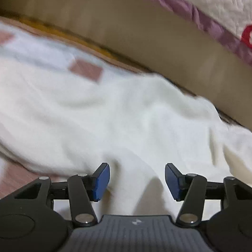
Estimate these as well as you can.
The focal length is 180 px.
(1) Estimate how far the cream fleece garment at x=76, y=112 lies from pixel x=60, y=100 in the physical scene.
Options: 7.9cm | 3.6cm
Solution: 3.6cm
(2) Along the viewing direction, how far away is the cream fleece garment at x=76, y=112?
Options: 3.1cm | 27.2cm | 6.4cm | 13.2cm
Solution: 27.2cm
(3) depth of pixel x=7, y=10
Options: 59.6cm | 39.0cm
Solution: 39.0cm
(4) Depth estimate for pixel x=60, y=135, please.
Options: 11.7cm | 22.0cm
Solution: 22.0cm
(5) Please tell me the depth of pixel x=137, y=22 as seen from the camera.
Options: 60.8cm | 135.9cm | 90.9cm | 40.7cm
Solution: 40.7cm
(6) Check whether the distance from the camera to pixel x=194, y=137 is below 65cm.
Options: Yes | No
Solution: Yes
